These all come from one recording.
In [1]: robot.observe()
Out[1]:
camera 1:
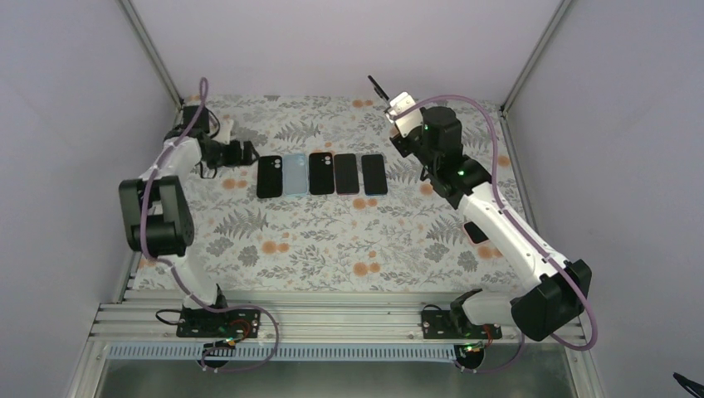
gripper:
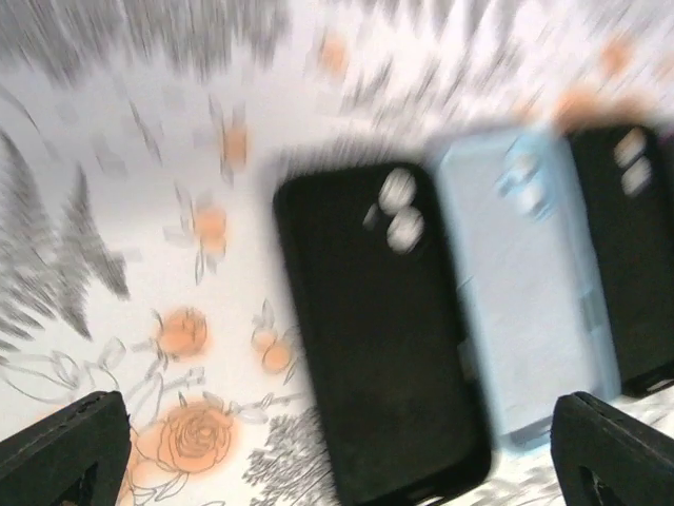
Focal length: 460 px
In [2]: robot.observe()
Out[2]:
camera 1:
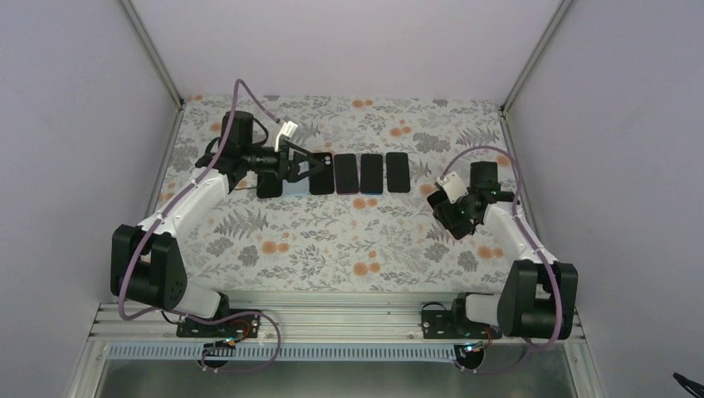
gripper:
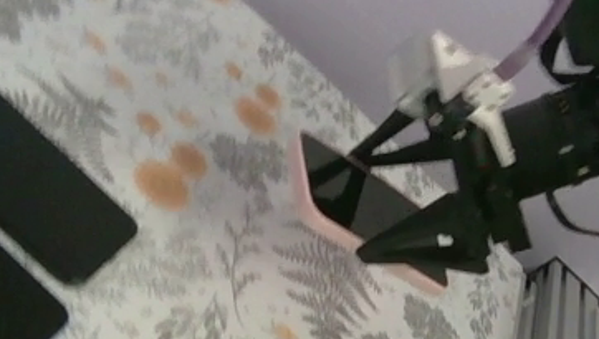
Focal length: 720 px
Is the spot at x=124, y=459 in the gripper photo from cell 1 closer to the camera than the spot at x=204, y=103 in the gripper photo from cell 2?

Yes

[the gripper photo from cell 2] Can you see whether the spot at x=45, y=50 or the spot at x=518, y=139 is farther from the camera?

spot at x=45, y=50

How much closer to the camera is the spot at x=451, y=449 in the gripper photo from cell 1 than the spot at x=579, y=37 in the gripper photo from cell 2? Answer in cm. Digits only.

18.5

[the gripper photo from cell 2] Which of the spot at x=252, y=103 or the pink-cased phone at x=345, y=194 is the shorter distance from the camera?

pink-cased phone at x=345, y=194

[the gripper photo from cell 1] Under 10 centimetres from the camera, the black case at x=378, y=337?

No

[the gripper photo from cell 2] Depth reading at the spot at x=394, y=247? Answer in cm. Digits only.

43.5

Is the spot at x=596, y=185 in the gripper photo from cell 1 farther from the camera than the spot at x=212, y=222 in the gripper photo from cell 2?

No

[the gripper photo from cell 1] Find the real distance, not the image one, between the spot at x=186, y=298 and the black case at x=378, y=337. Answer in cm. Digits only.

8.3

